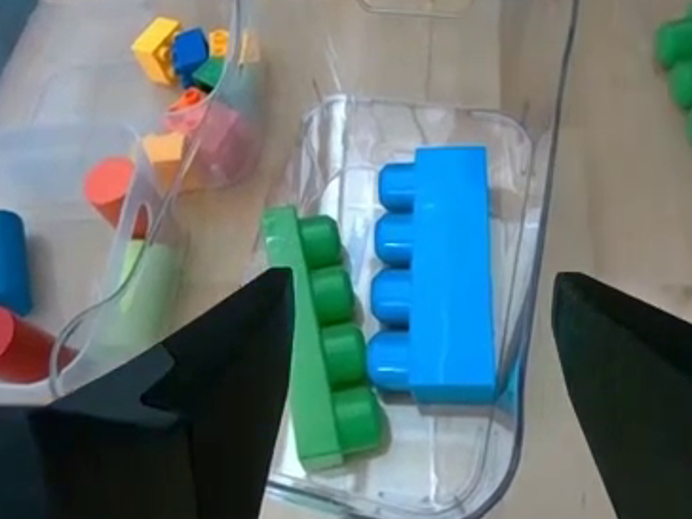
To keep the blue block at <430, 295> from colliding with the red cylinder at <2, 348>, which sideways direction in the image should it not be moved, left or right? left
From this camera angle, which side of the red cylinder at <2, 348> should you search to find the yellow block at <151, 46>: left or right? right
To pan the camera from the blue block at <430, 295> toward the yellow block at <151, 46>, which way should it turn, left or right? left
